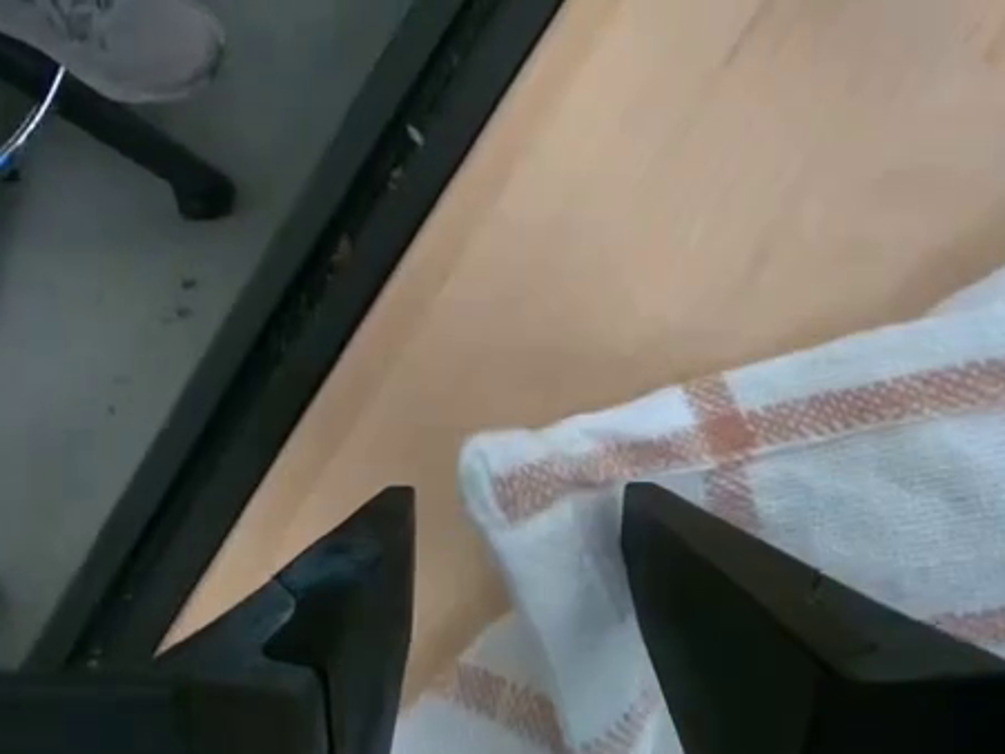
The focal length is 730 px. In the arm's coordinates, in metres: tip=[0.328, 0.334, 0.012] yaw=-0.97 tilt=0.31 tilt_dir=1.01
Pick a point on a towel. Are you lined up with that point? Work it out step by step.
Towel: at (636, 467)
Going straight down, the gripper lands at: (520, 524)
Offset right in the picture ≈ 0.017 m
Offset up in the picture ≈ 0.009 m
Picture right, in the arm's axes = (cos(yaw), sin(yaw)) = (cos(-0.97), sin(-0.97)) = (0.565, -0.825)
Picture up, in the arm's axes = (-sin(yaw), cos(yaw)) = (0.825, 0.565)
Move = offset right × picture right + offset up × picture up = 0.017 × (0.565, -0.825) + 0.009 × (0.825, 0.565) = (0.017, -0.009) m
Goal = tip + move = (0.328, 0.334) + (0.017, -0.009) = (0.345, 0.325) m
Distance to move = √(0.017² + (-0.009)²) = 0.019 m
Lined up (within 0.02 m)? 0.019 < 0.02, so yes
